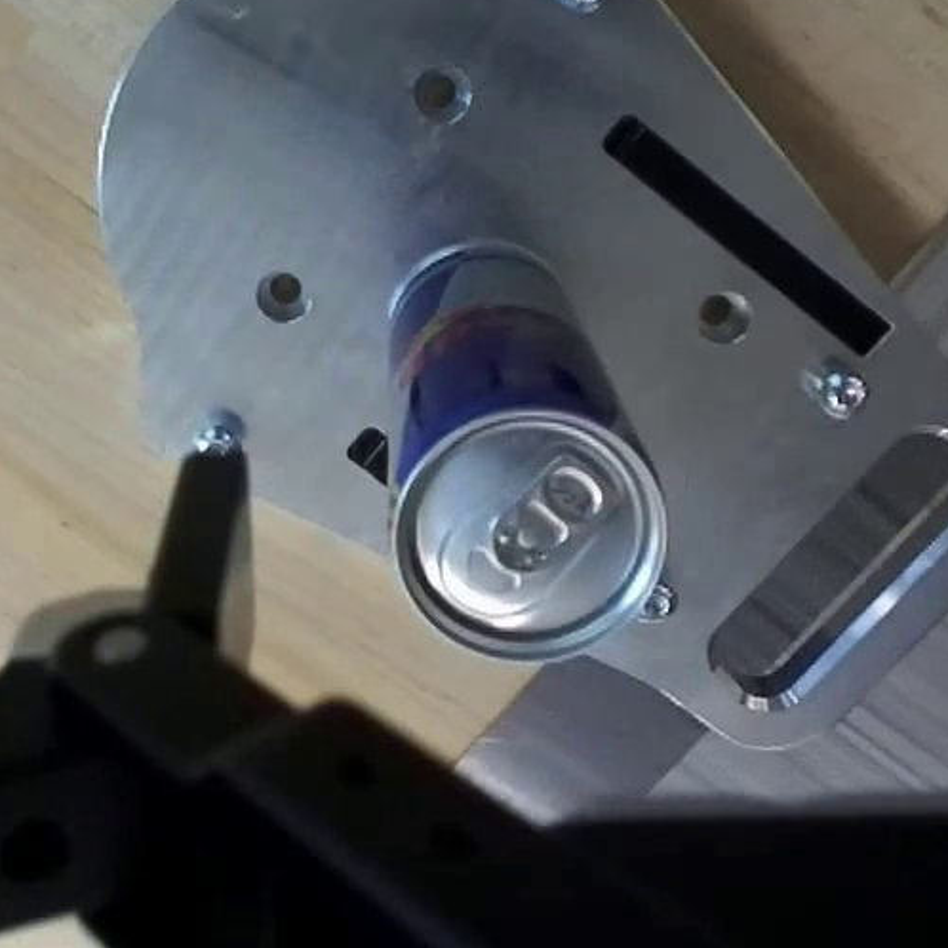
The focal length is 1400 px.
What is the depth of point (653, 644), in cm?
42.7
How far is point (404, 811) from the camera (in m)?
0.089
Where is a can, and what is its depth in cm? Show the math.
Location: (530, 518)
Edge pixels: (392, 455), (639, 452)
Size in the image = √((639 − 392)² + (455 − 452)²) = 247 px
Real size ≈ 4.8 cm
Depth = focal length × real size ÷ size in the image = 1400 × 4.8 ÷ 247 = 27.2 cm
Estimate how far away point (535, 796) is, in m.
0.455
